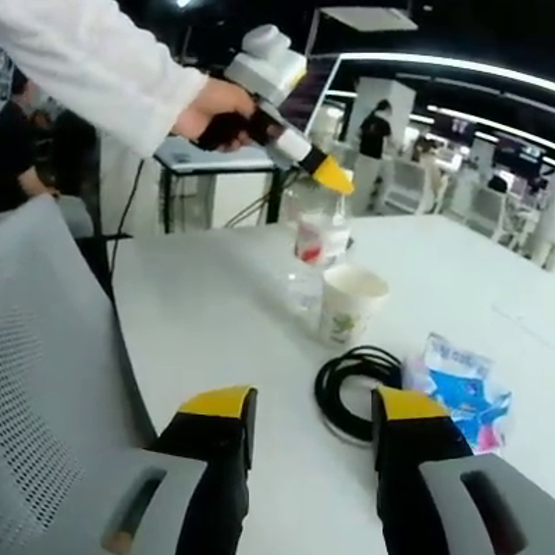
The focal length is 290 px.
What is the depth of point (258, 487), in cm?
16.2
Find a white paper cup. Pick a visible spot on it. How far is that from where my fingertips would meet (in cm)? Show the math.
Where the fingertips would meet: pixel (332, 369), depth ≈ 12.8 cm
White paper cup: pixel (366, 298), depth ≈ 28.6 cm
Forward = object depth − fingertip depth = 28.6 − 12.8 = 15.8 cm
Right of the fingertips ≈ 4.7 cm
Down from the fingertips ≈ -0.7 cm
Distance = √(forward² + right² + down²) = √(15.8² + 4.7² + (-0.7)²) = 16.5 cm
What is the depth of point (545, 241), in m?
2.017
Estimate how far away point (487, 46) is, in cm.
249.1
